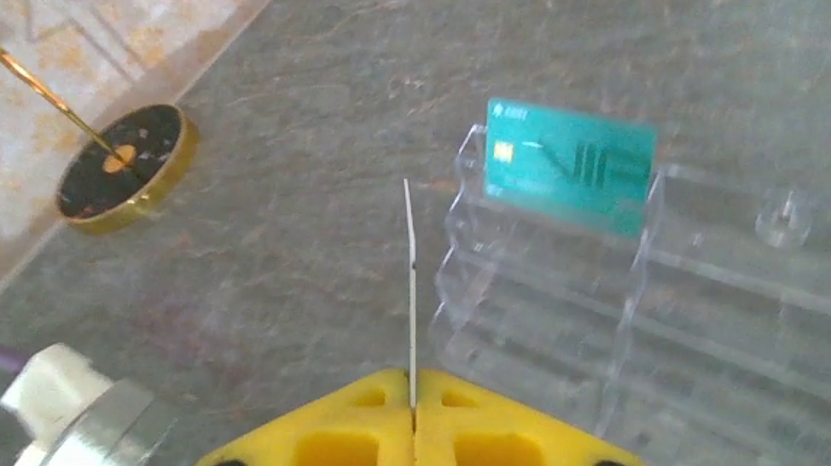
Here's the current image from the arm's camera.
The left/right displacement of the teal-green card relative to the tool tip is 7 cm right.
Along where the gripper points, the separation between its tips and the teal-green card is 19 cm.
